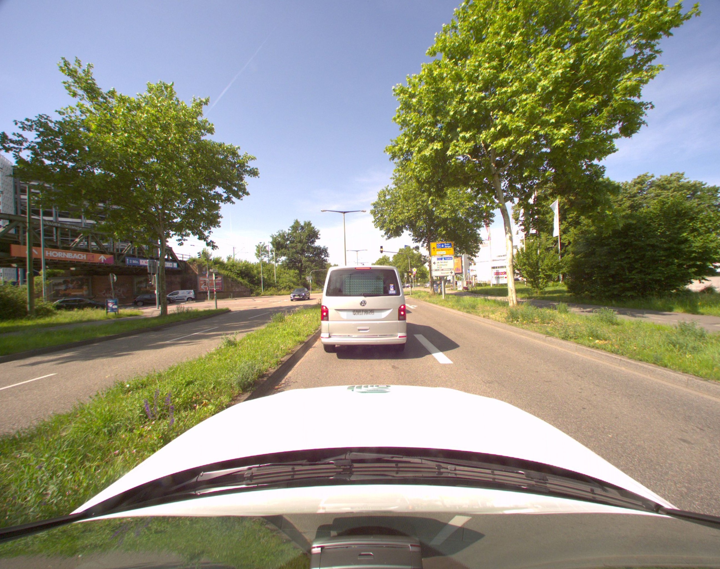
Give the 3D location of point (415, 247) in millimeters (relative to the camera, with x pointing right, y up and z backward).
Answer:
(5227, 3595, -27636)

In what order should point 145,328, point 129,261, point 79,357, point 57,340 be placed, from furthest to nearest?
1. point 129,261
2. point 145,328
3. point 57,340
4. point 79,357

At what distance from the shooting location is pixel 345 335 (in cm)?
550

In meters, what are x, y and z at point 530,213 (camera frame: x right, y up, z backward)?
(8.80, 3.64, -14.30)

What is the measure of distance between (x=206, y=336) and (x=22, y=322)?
50.6 feet

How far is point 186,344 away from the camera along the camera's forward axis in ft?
26.3

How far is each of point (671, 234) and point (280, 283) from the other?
56510 millimetres

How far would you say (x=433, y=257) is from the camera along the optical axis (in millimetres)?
23422

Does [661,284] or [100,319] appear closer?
[661,284]

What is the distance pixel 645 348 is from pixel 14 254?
40214 mm

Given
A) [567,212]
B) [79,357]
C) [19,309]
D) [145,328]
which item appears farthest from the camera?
[19,309]

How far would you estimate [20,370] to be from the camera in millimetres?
6118

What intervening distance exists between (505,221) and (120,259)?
42.6 meters

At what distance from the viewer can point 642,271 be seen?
13.8 metres

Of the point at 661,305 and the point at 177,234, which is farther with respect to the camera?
the point at 177,234

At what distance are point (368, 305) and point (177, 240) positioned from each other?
1906 centimetres

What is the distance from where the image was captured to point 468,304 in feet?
47.7

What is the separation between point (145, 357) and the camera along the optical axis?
656 centimetres

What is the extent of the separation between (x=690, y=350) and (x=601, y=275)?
11697mm

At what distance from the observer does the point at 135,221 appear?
15.8 m

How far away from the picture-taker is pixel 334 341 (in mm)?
5438

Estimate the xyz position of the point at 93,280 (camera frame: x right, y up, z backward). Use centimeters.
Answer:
(-3854, 31, -3818)

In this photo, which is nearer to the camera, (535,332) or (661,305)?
(535,332)
